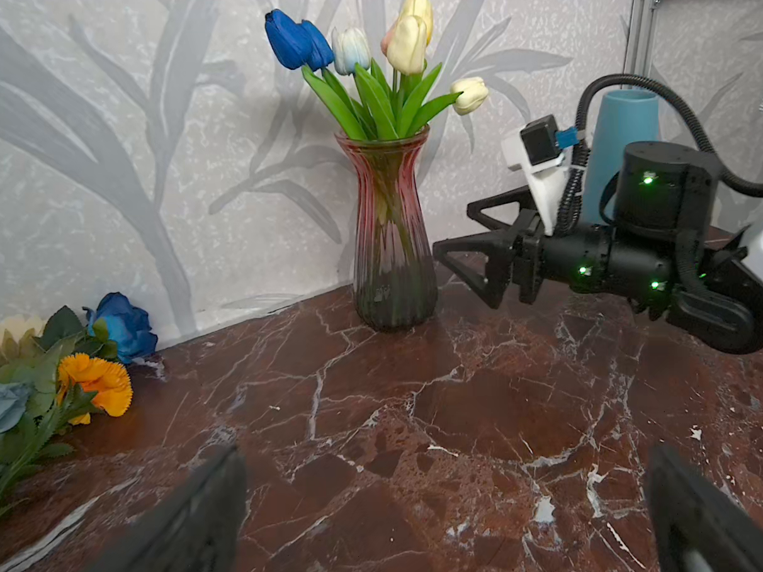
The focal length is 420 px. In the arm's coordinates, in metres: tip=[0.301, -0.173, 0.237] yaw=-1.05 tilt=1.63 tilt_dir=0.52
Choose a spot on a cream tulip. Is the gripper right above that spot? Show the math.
Cream tulip: pixel (406, 37)
Going straight down, the gripper lands: below the picture
Gap right in the picture ~ -0.022 m
Gap up in the picture ~ 0.311 m
Picture right, in the arm's axes = (cos(yaw), sin(yaw)) = (cos(-1.05), sin(-1.05)) = (0.498, -0.867)
Picture up, in the arm's axes = (-sin(yaw), cos(yaw)) = (0.867, 0.498)
Move = gap right * picture right + gap up * picture up = -0.022 * (0.498, -0.867) + 0.311 * (0.867, 0.498) = (0.259, 0.174) m
Goal = tip + move = (0.301, -0.173) + (0.259, 0.174) = (0.560, 0.001) m
Distance to move = sqrt(0.259**2 + 0.174**2) = 0.312 m
Lined up (within 0.02 m)? 0.312 >= 0.02, so no
